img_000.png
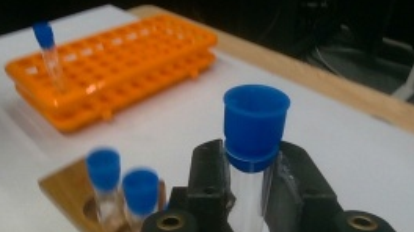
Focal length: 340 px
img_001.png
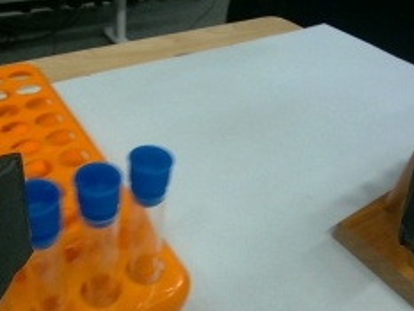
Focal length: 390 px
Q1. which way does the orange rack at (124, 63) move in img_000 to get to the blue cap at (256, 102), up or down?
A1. down

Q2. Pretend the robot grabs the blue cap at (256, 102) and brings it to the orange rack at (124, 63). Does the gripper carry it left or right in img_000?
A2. left

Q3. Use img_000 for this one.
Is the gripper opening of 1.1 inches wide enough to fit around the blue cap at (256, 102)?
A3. yes

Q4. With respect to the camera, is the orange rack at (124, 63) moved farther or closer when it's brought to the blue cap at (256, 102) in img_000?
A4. closer

